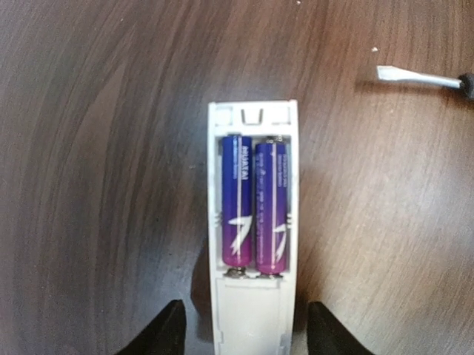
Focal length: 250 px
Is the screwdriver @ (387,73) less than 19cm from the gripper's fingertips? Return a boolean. True
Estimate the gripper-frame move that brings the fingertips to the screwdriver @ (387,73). Right by 5.6cm, then up by 9.4cm, then forward by 3.0cm
